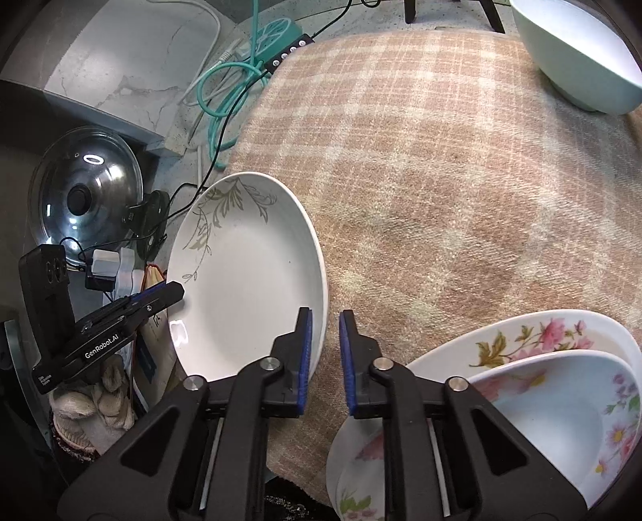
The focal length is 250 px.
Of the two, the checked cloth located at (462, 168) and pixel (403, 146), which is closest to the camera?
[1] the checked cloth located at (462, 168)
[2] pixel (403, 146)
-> 1
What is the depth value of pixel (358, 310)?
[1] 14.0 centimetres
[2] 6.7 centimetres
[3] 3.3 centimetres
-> 1
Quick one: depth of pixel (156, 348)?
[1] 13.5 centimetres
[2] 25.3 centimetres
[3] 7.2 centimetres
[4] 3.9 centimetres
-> 2
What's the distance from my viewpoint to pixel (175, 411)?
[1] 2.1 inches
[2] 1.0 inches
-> 1
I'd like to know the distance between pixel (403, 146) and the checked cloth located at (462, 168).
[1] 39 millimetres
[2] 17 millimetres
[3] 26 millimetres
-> 1
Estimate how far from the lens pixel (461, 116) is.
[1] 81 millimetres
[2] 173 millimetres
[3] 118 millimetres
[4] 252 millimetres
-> 3
